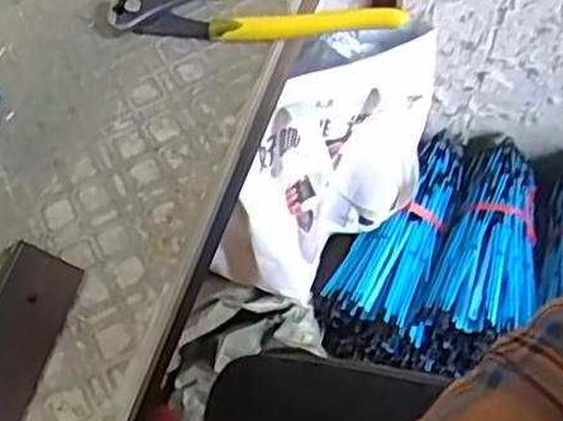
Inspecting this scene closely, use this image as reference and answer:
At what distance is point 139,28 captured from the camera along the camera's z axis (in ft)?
1.46

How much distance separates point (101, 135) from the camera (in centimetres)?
41.7

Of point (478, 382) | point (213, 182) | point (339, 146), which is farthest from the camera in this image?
point (339, 146)

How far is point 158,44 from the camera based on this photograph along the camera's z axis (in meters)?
0.45

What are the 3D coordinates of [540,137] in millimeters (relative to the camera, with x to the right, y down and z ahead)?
(339, -97, 1076)

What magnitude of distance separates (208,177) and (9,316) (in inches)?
4.82

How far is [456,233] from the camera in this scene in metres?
1.01

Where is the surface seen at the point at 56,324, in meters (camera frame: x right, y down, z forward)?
(-0.108, 0.055, 0.359)

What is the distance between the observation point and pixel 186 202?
39.2cm

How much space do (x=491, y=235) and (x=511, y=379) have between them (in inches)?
27.06

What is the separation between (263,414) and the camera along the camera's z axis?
599mm

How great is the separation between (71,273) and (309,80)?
0.43 meters

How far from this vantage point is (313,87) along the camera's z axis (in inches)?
29.94

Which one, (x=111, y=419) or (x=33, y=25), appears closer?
(x=111, y=419)

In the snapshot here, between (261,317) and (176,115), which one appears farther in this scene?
(261,317)

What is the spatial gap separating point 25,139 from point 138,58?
81mm

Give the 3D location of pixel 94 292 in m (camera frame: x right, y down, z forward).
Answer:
(-0.092, 0.041, 0.370)

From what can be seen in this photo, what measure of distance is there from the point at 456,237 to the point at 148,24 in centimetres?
64.7

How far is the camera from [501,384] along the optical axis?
0.32 metres

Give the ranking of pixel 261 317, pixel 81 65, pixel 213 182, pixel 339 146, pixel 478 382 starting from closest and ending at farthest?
pixel 478 382 < pixel 213 182 < pixel 81 65 < pixel 339 146 < pixel 261 317

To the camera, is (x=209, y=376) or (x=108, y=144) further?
(x=209, y=376)

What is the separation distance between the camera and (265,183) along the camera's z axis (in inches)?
32.74

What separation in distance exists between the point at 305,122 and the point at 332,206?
204mm
